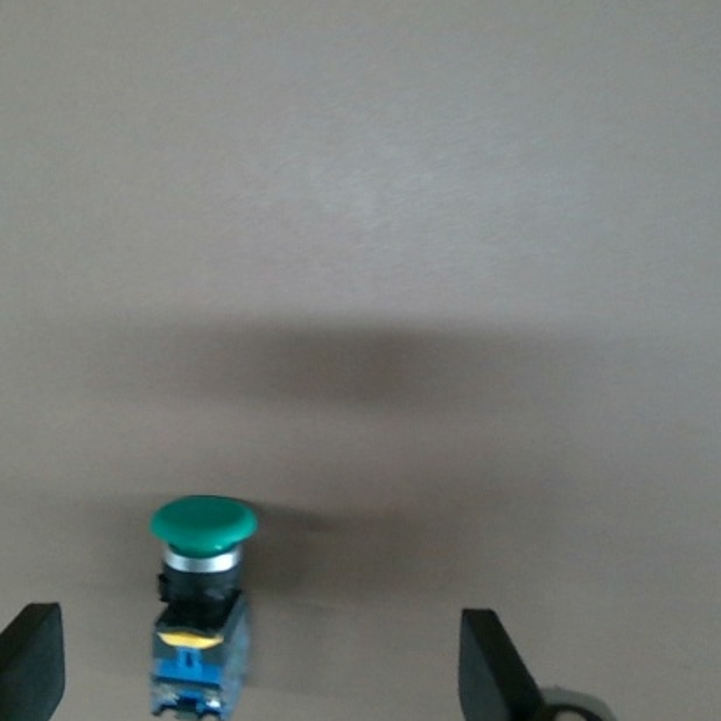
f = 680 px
how far is the button at 198,608 off the gripper centerline, left or right? Report lengths in centimetres. Leave out the unit. Count right as positive. Answer: -3.0
Determine if the end effector, advanced 13 centimeters along its pointing direction, would still be short of the button at 198,608. Return a boolean. Answer: False
